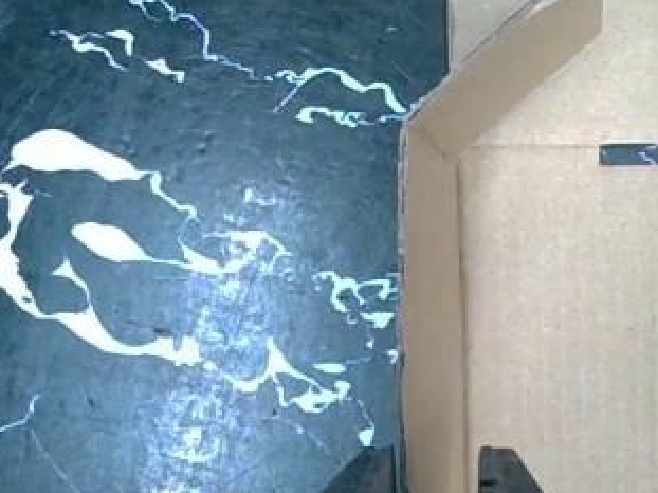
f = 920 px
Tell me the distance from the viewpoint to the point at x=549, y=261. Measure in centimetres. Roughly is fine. 18
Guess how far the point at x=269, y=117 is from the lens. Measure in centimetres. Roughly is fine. 20
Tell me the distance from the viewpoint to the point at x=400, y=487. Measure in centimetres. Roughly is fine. 17
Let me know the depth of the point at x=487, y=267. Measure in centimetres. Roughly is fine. 18
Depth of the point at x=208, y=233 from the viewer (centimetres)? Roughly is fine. 20
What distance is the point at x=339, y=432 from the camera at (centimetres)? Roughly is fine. 19
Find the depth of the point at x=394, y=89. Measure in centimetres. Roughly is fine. 19
